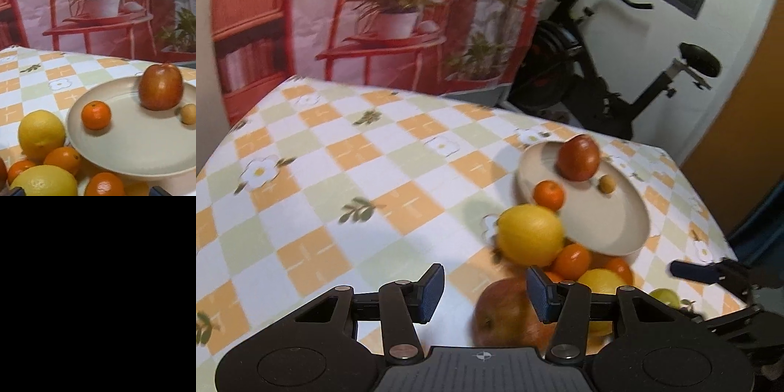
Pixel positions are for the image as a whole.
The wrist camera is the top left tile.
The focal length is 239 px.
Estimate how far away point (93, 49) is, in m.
0.935
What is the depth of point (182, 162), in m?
0.241
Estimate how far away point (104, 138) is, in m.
0.289
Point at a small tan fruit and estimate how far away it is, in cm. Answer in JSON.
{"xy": [190, 113], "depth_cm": 27.4}
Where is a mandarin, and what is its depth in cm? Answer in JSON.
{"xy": [96, 115], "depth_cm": 28.6}
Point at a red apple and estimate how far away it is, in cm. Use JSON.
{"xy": [159, 91], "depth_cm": 28.6}
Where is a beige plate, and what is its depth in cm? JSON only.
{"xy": [146, 153], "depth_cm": 26.2}
